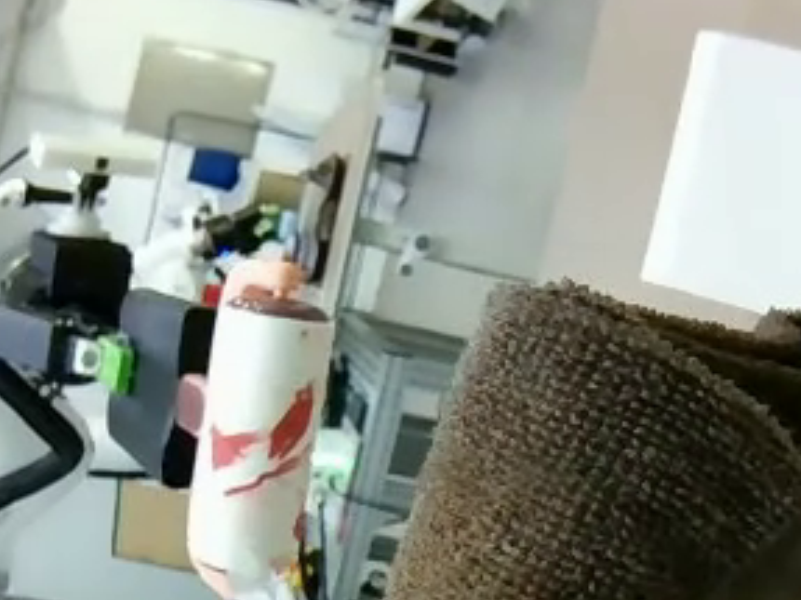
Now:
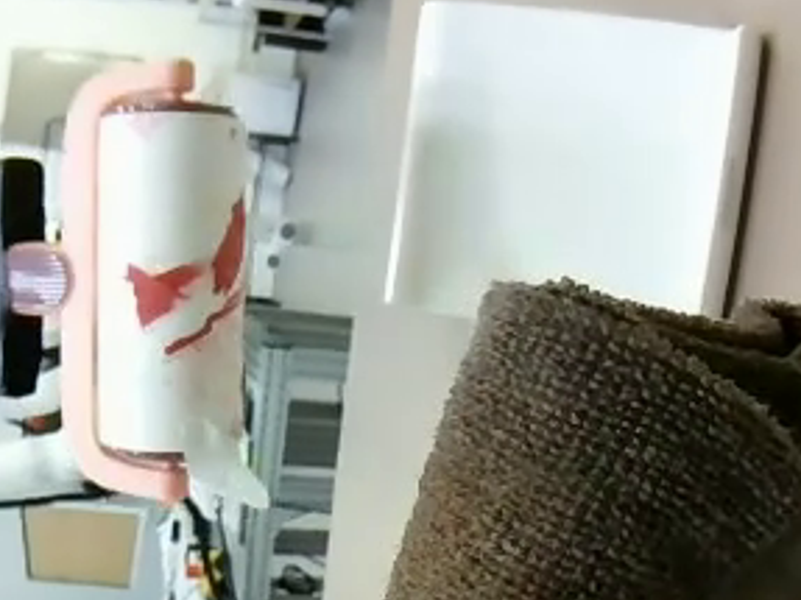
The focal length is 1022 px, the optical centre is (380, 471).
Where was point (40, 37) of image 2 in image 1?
[173, 30]
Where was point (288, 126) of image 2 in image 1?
[409, 146]
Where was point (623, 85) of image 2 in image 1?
out of view
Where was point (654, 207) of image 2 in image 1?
out of view
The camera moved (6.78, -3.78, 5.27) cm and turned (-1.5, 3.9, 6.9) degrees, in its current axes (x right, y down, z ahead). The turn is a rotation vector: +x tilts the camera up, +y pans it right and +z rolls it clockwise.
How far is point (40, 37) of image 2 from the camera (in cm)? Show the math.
Match in image 1: (173, 30)
Lens distortion: too large to triangulate
Estimated depth ≈ 523.4 cm
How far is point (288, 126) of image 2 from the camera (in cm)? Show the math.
Match in image 1: (409, 146)
Lens distortion: too large to triangulate
Estimated depth ≈ 561.2 cm
